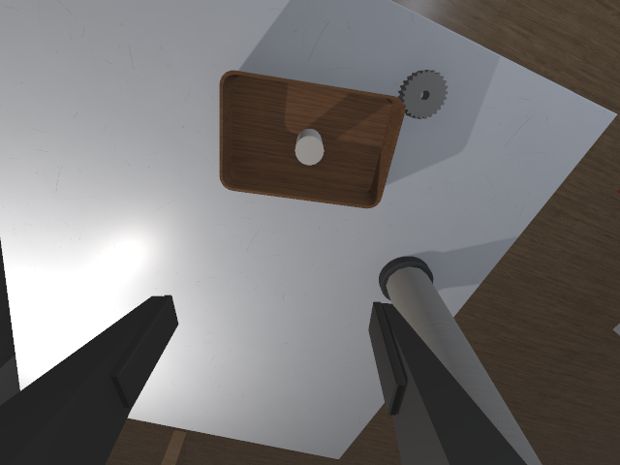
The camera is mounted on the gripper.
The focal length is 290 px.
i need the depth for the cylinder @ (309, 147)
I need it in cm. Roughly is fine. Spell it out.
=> thirty-four centimetres
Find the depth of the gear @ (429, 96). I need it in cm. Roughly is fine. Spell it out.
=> thirty-six centimetres
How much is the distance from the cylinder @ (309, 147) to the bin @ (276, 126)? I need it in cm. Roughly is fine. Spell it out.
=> eight centimetres
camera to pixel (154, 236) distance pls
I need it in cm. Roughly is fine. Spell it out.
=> forty-seven centimetres
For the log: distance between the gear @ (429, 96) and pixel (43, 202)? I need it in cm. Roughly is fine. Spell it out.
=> fifty-eight centimetres
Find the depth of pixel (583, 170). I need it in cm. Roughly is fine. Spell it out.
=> one hundred twenty-nine centimetres
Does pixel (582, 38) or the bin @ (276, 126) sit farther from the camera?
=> pixel (582, 38)
